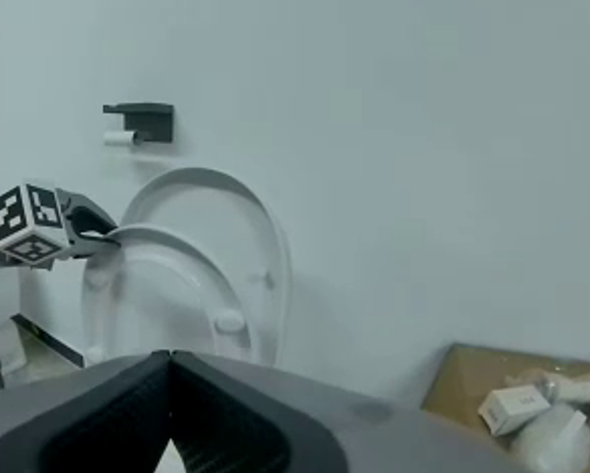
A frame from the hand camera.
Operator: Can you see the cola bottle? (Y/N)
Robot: N
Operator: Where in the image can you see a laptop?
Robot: Laptop not found
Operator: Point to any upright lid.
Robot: column 239, row 209
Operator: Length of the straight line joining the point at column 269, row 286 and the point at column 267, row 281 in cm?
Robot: 0.8cm
